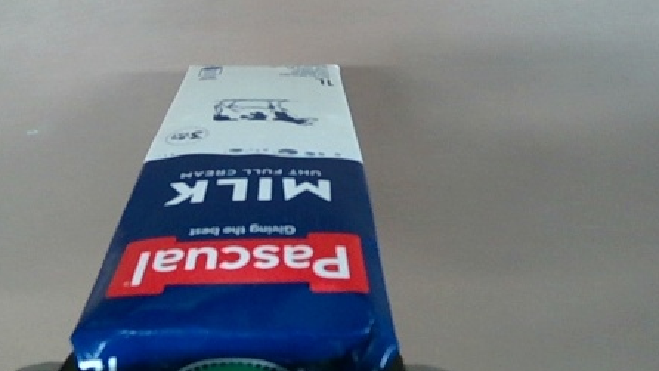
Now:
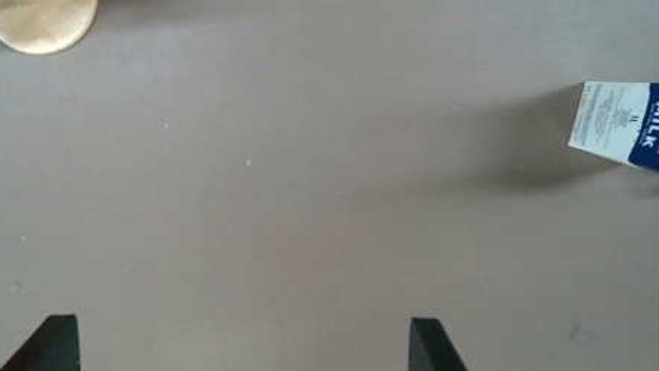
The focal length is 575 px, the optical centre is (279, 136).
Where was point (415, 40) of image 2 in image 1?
[446, 19]
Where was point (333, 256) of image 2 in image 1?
hidden
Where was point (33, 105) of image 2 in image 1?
out of view
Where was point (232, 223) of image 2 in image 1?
hidden
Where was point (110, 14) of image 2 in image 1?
out of view
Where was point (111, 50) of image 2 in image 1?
out of view
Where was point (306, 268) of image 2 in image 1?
hidden
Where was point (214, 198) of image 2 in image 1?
hidden
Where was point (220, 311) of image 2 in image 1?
out of view
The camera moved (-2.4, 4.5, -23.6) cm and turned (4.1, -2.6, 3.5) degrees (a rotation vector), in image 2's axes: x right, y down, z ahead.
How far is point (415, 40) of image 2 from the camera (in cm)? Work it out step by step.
Same point in image 1: (446, 19)
Lens distortion: small
With the camera's turn undone = (446, 19) rotated by (-4.1, 2.6, -3.5) degrees = (466, 49)
Shift in x = 466 − 415 = 51 px
Pixels from centre = 466 − 279 = 187 px
Depth = (focal length × move right − pixels from centre × move ahead) / shift = (575 × (-2.4) − 187 × (-23.6)) / 51 = (-1380 − (-4413.2)) / 51 = 3033.2 / 51 = 59.5 cm
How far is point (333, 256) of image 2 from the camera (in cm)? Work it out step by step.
Same point in image 1: hidden, so can't triangulate
Estimated depth ≈ 63.0 cm
